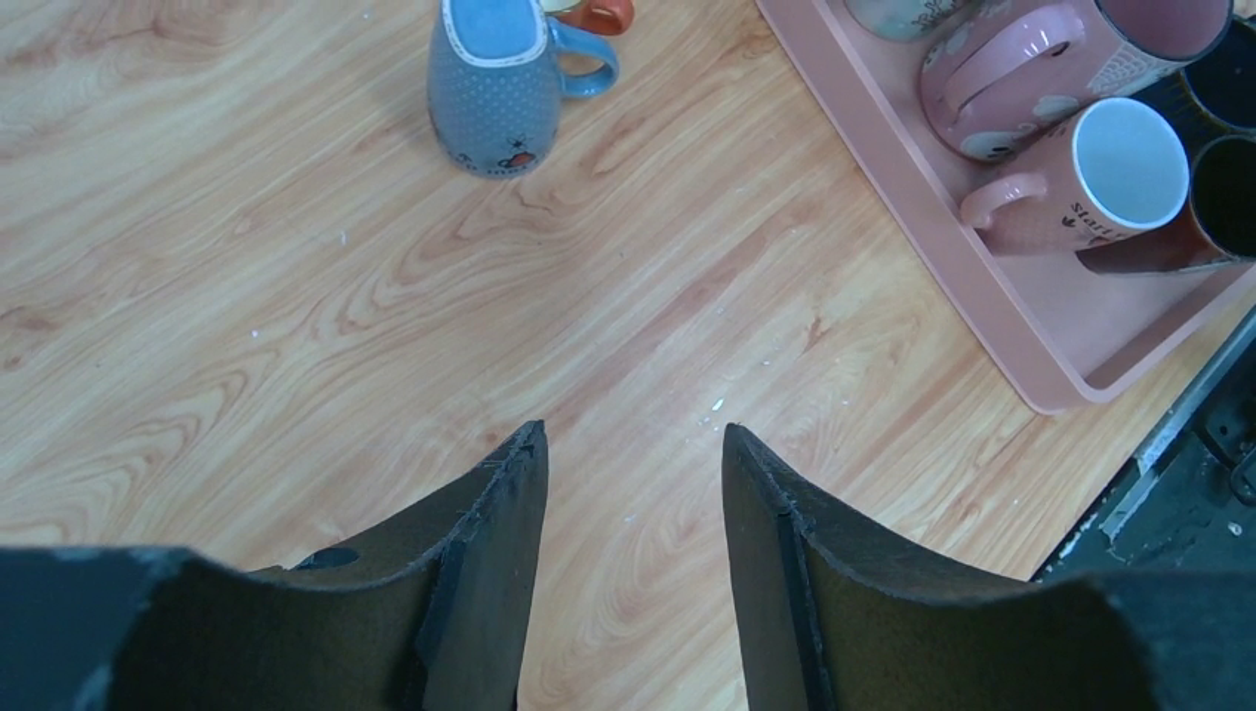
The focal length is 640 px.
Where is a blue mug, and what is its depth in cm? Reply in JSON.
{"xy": [499, 85], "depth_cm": 27.7}
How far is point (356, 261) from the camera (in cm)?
33.1
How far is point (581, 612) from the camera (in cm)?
33.4
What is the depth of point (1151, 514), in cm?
41.1
